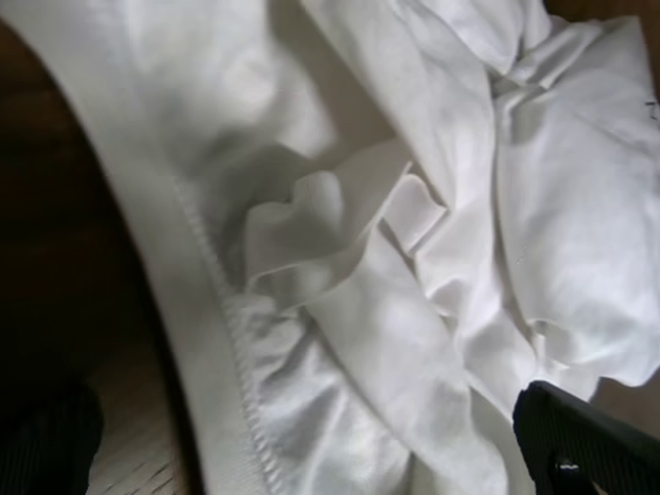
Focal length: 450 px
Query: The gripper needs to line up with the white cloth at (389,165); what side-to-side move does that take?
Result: 2.3 centimetres to the right
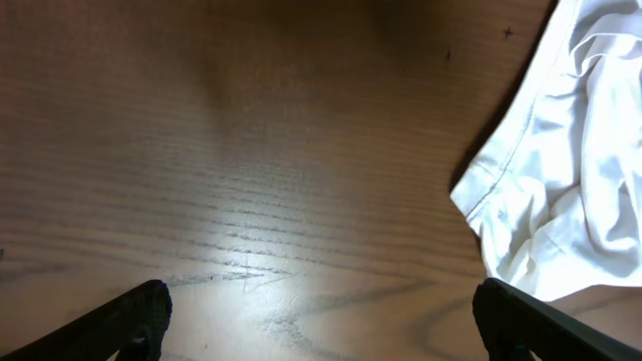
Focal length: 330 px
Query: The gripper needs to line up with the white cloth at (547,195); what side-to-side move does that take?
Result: 14.3 centimetres to the right
